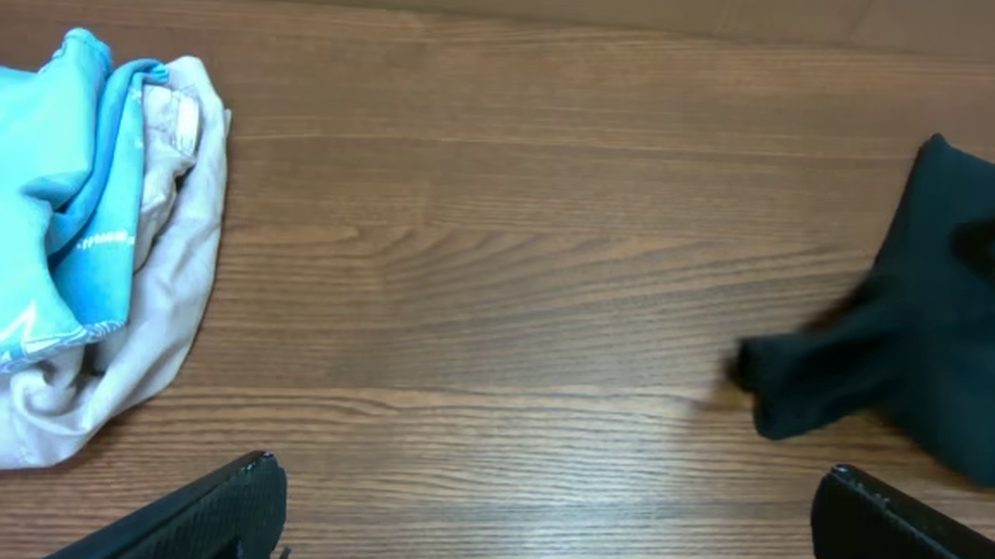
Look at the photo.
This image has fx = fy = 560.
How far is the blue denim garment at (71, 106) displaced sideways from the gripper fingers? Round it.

Left 28 cm

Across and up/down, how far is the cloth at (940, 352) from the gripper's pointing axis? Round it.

Right 29 cm and down 15 cm

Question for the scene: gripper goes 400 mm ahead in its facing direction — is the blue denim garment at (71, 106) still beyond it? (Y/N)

N

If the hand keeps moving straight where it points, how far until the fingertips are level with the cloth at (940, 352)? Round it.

Roughly 28 cm

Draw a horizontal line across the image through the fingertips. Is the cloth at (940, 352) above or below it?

Above

